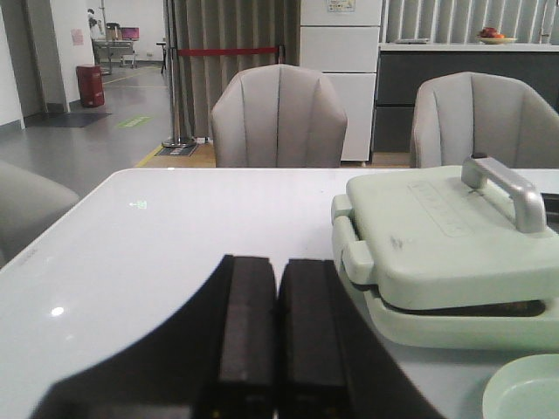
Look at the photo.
1. What's the distance between the point at 140,299 and the point at 396,398? Give it in centimetres. No need to be exact. Say it as you would aloud.
Forty-six centimetres.
2. Does the point at 208,360 or the point at 159,268 sit farther from the camera?
The point at 159,268.
3. Pick the farther one: the point at 396,398 or the point at 140,299.
The point at 140,299.
4. The point at 18,278 — depth? Give it in centimetres. No need to be exact. Say it as you would aloud.
Fifty-three centimetres.
5. Which lies at a shorter distance from the camera: the point at 113,268 or the point at 224,321?
The point at 224,321.
6. Measure the point at 208,360 to the point at 113,268, straight line. Give it in centimetres. No need to be exact. Say it as you would aloud.
Fifty-two centimetres.
